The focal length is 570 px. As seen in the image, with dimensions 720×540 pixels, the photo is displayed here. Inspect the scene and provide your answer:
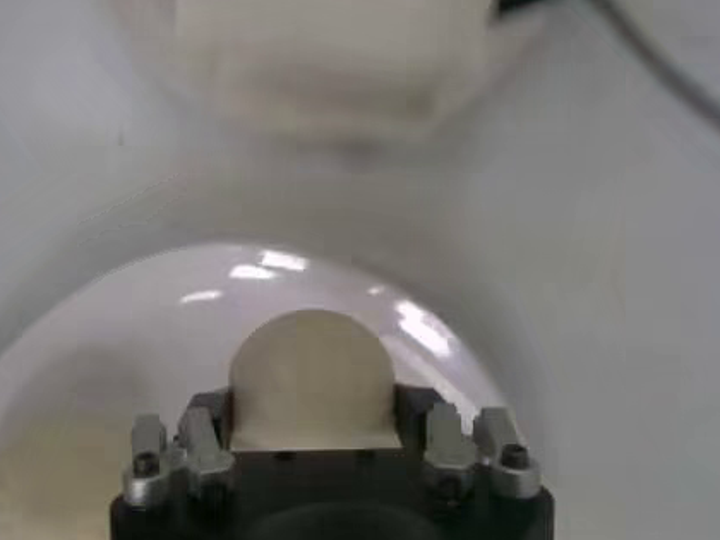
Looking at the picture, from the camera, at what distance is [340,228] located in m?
0.34

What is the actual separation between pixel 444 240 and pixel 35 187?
0.24m

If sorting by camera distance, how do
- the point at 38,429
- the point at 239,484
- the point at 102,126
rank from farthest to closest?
1. the point at 102,126
2. the point at 38,429
3. the point at 239,484

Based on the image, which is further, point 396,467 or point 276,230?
point 276,230

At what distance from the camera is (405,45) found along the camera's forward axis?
150 millimetres

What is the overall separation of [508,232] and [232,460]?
25.0 cm

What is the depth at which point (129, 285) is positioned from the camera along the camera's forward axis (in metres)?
0.29

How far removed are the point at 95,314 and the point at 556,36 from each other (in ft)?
1.08

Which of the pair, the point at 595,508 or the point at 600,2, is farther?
the point at 600,2

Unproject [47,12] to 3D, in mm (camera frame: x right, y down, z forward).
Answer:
(-189, -156, 324)

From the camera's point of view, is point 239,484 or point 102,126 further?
point 102,126

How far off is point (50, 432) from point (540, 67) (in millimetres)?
361

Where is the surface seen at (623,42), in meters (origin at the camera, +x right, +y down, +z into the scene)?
(0.169, -0.148, 0.386)

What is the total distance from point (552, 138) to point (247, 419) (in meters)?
0.26

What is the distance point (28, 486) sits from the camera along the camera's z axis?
25.0 centimetres

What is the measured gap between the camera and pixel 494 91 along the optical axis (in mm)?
367

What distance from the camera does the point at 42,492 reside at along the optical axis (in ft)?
0.82

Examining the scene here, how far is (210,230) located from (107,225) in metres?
0.06

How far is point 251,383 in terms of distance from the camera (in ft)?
0.74

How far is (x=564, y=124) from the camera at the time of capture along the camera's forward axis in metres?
0.37

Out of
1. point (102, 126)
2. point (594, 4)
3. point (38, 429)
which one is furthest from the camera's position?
point (594, 4)

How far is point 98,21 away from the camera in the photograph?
329 mm

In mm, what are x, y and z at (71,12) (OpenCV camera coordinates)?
(-175, -156, 326)
